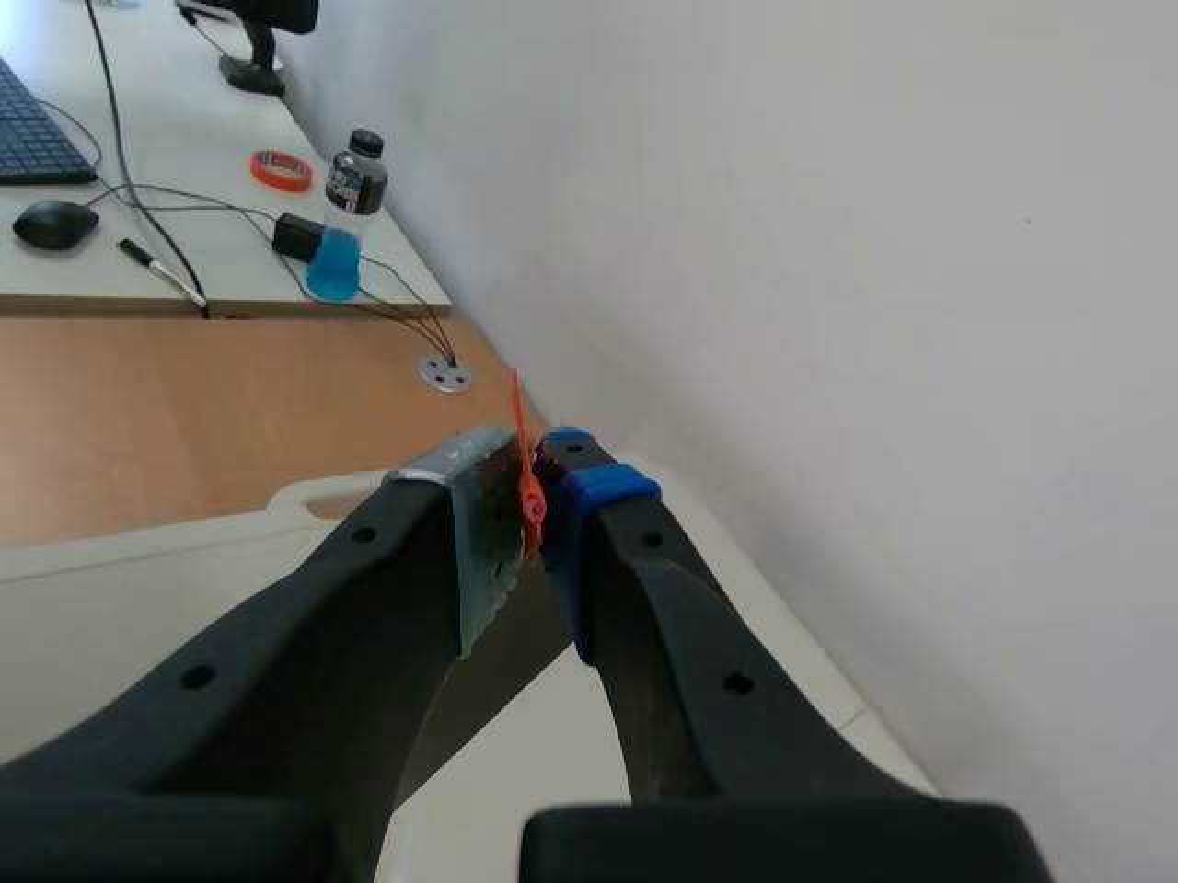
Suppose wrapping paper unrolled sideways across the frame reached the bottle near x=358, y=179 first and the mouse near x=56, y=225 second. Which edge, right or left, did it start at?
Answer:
right
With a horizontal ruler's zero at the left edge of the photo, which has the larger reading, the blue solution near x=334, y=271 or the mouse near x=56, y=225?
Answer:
the blue solution
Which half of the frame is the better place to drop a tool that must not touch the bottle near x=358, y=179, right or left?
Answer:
right
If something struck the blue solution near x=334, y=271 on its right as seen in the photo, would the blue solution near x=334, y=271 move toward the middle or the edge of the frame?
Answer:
the edge
